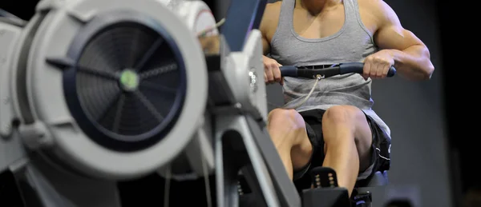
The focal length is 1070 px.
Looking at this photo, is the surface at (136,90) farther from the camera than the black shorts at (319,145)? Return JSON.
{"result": false}
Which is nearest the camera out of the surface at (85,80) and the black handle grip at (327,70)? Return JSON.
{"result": "surface at (85,80)"}
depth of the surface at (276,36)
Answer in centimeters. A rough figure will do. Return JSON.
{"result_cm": 469}
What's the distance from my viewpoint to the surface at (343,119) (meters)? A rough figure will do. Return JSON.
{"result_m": 4.12}
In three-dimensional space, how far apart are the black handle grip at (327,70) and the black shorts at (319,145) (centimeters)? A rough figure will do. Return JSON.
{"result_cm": 32}
